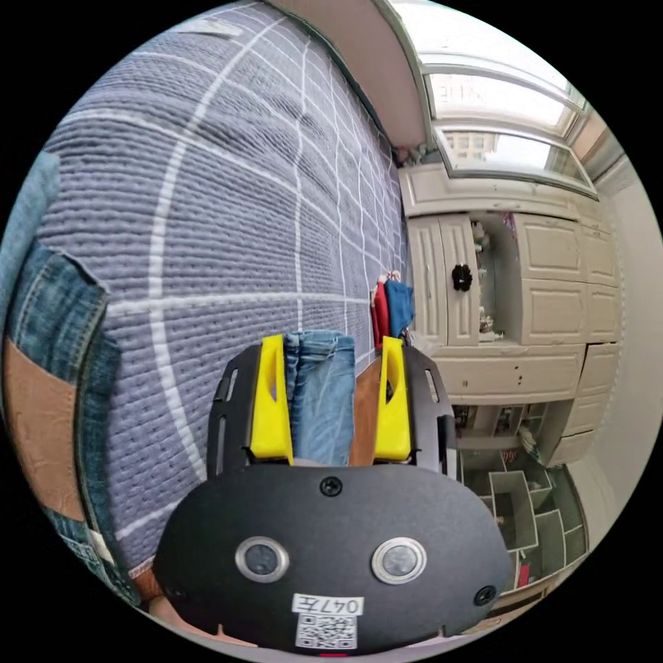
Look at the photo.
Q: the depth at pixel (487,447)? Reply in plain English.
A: Maybe 77.2 in.
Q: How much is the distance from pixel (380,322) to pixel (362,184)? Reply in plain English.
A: Estimated: 24.3 in.
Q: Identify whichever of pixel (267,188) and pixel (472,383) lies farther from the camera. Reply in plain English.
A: Pixel (472,383), it's more distant.
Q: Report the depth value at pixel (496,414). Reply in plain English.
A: Its depth is about 75.1 in.
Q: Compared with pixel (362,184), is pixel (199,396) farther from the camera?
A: no
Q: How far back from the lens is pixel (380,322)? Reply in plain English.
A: Somewhere near 30.6 in.
